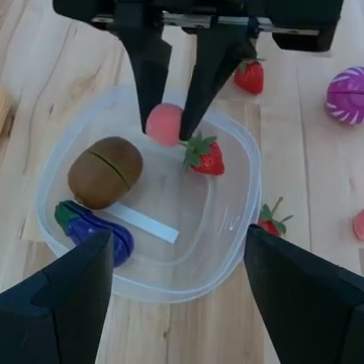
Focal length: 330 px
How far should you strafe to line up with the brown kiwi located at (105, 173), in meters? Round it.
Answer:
0.04 m to the left
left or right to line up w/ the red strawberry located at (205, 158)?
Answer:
Right
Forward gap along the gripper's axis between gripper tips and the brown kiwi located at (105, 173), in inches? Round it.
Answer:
About 6 in
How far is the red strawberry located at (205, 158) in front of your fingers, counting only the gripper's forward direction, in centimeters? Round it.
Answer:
About 19 cm
